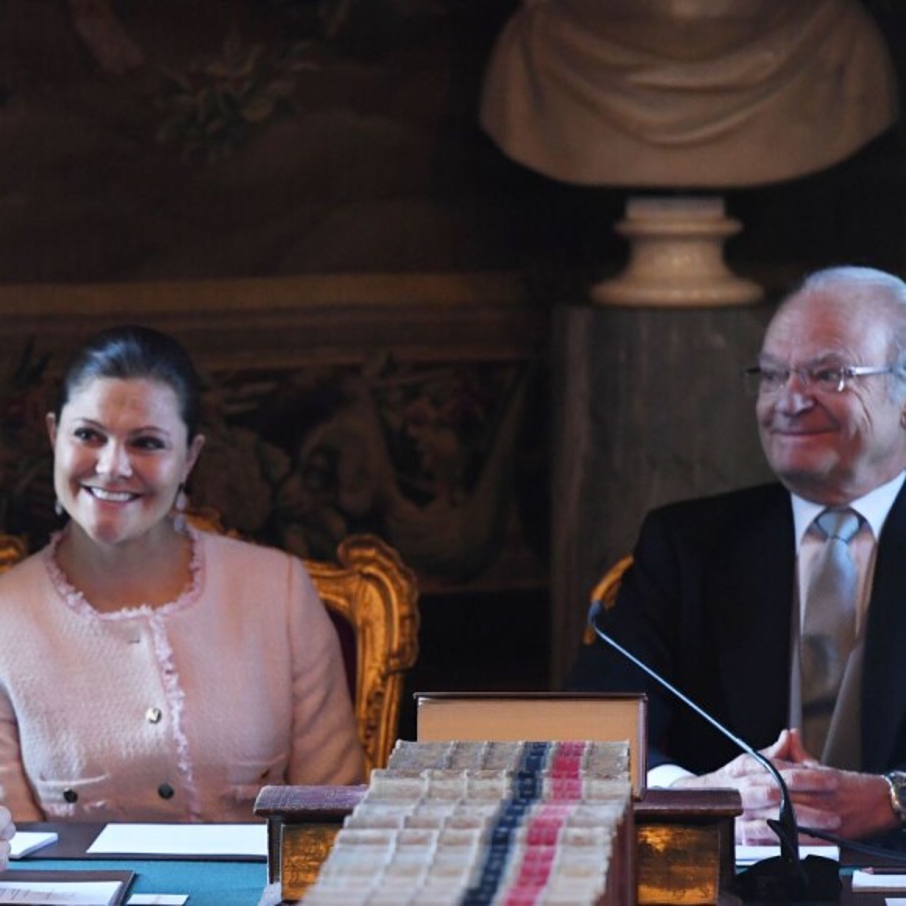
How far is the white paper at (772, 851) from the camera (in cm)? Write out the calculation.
Endpoints: (734, 856), (839, 854)
Actual size ≈ 14.6 cm
Size in pixels = √((839 − 734)² + (856 − 854)²) = 105 px
Focal length ≈ 3570 px
Depth = focal length × actual size ÷ size in pixels = 3570 × 14.6 ÷ 105 = 496.4 cm
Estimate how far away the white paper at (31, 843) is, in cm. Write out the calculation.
Endpoints: (10, 840), (57, 840)
Actual size ≈ 6.6 cm
Size in pixels = 57 − 10 = 47 px
Depth = focal length × actual size ÷ size in pixels = 3570 × 6.6 ÷ 47 = 501.3 cm
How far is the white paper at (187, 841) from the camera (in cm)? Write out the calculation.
Endpoints: (94, 840), (268, 842)
Actual size ≈ 25.0 cm
Size in pixels = √((268 − 94)² + (842 − 840)²) = 174 px
Depth = focal length × actual size ÷ size in pixels = 3570 × 25.0 ÷ 174 = 512.9 cm
